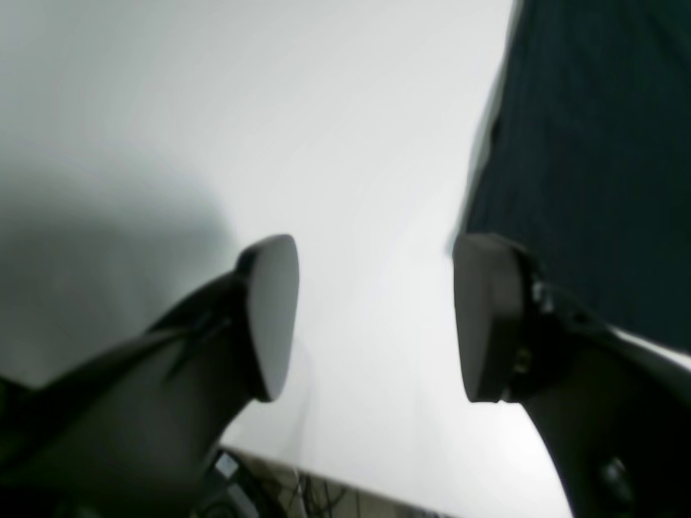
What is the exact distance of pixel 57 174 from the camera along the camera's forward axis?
0.211 metres

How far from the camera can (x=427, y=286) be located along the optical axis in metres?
0.226

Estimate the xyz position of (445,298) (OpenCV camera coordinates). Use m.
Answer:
(0.059, 0.024, 0.226)

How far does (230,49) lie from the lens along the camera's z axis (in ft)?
0.777

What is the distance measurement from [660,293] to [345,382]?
220 mm

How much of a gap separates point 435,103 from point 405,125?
0.027 meters

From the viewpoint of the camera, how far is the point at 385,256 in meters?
0.227

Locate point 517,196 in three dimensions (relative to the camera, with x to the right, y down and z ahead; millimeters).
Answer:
(112, -40, 245)

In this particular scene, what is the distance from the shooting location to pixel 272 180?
22.7 centimetres

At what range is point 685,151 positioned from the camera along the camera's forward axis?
0.264 m

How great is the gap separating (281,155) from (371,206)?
2.32 inches

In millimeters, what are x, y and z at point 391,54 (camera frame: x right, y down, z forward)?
(30, -133, 253)

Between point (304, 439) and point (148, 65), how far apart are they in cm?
21.9

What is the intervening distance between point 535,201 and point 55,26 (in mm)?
292

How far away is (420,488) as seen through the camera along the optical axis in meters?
0.206

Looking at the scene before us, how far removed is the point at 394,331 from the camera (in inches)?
8.67

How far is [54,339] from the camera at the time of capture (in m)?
0.199

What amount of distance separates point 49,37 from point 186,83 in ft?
0.231
